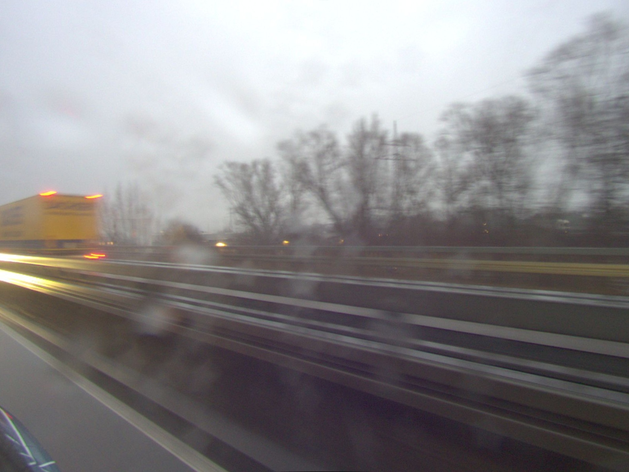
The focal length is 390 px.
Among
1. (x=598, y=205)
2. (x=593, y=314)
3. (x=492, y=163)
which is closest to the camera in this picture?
(x=593, y=314)

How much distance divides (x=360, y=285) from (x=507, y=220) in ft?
83.5

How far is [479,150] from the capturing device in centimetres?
3862

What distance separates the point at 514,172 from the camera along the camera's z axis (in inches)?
1221

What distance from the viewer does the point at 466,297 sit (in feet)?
40.7

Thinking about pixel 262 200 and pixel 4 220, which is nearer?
pixel 4 220

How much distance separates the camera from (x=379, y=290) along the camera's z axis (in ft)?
36.0

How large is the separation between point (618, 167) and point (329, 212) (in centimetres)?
2409

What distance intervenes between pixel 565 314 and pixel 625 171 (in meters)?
18.0

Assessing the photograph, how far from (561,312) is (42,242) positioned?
68.4 ft

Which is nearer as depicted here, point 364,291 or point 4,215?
point 364,291

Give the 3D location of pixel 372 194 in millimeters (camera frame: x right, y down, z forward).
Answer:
(6159, -4253, 41212)

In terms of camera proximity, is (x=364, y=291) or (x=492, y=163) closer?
(x=364, y=291)

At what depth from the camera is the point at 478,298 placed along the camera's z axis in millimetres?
12000

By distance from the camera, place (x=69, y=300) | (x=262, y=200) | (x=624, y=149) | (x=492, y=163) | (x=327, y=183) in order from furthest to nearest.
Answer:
(x=262, y=200) → (x=327, y=183) → (x=492, y=163) → (x=624, y=149) → (x=69, y=300)

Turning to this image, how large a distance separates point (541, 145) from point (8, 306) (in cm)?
3294

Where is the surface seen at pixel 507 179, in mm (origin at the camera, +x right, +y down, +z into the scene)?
(16625, -4692, 33234)

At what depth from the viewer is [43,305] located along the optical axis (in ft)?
28.0

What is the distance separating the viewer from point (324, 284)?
12959 mm

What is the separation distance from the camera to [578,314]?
33.7 ft

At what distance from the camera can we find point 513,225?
32477mm

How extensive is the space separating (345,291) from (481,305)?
14.3ft

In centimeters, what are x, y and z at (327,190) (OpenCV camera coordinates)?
(141, -468, 4133)
